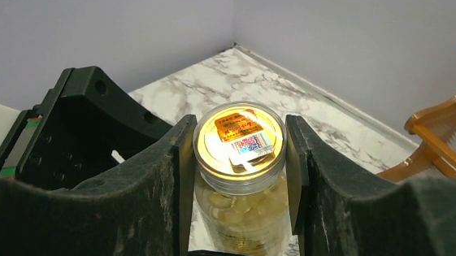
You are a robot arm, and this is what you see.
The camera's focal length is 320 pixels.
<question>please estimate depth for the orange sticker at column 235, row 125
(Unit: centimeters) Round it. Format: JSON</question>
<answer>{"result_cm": 14}</answer>
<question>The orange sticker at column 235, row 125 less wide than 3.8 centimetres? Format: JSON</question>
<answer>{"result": true}</answer>
